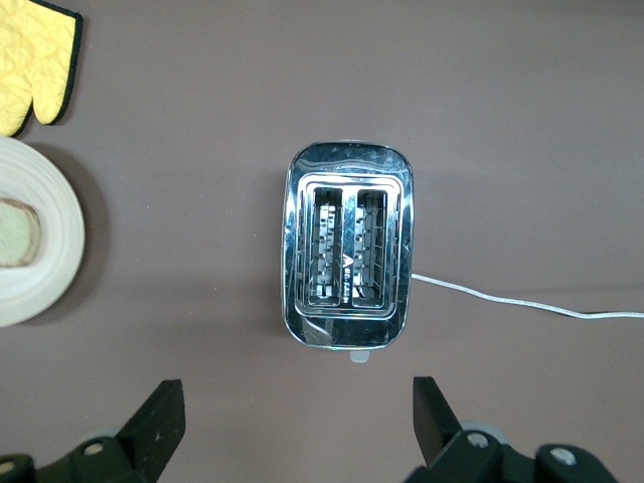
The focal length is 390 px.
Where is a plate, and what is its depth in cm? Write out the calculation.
Position in the image: (30, 180)
Edges: (42, 155), (42, 311)
Size in the image = 311 - 155 = 156 px
Physical size ~ 24.6 cm
Distance from the camera = focal length * physical size / size in the image = 390 * 24.6 / 156 = 61.5 cm
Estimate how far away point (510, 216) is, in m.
0.634
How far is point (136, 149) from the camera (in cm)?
62.9
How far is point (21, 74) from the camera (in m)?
0.612
